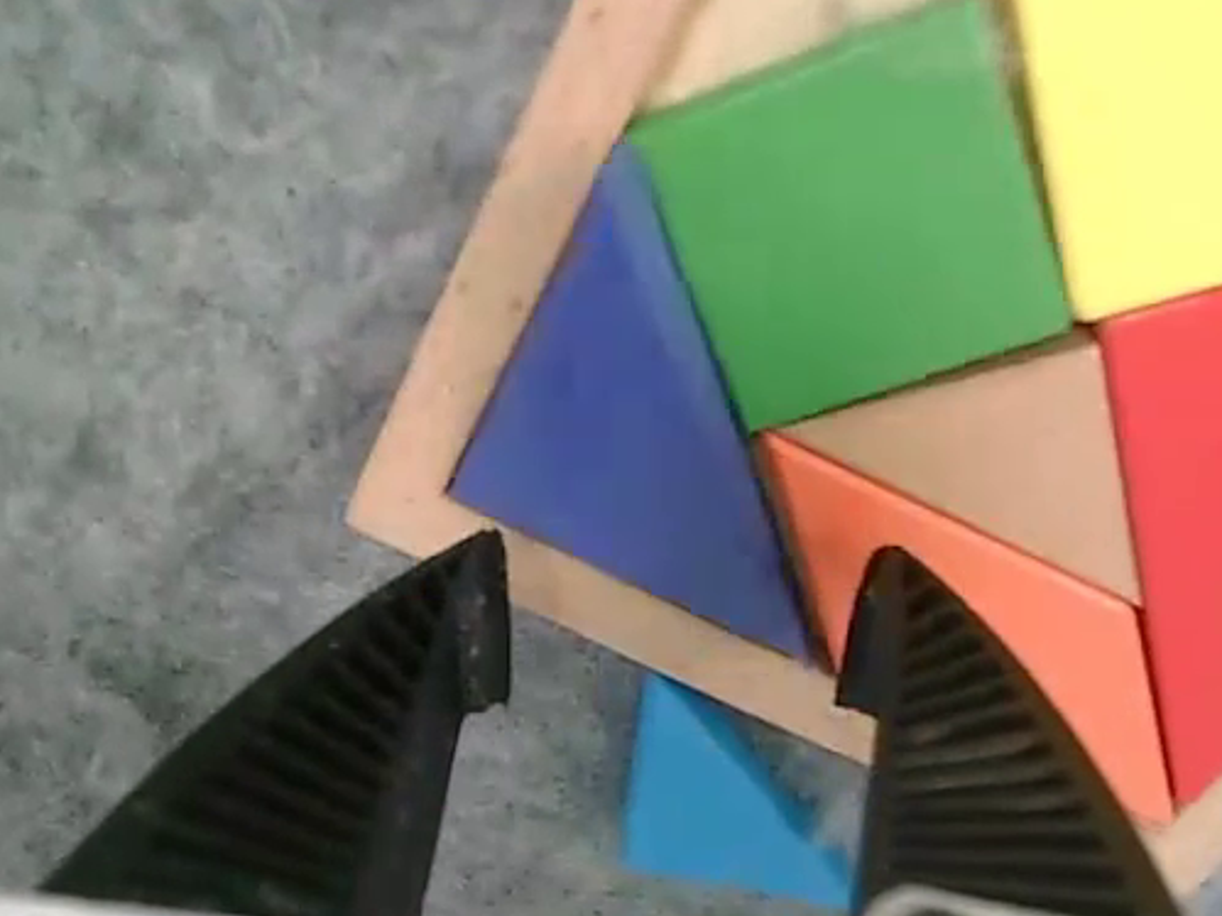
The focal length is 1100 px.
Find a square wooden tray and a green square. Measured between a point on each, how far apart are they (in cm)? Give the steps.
Square wooden tray: at (525, 277), depth ~ 12.4 cm
Green square: at (853, 214), depth ~ 11.7 cm
Gap in the image plane ~ 3.6 cm
Depth gap = 12.4 - 11.7 = 0.7 cm
Total distance = sqrt(gap in the image plane**2 + depth gap**2) = sqrt(3.6**2 + 0.7**2) = 3.7 cm
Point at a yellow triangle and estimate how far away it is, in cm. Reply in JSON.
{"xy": [1186, 33], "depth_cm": 10.7}
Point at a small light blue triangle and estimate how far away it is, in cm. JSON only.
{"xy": [718, 802], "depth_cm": 15.7}
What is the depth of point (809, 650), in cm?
14.2
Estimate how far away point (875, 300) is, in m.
0.121
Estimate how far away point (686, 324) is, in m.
0.124
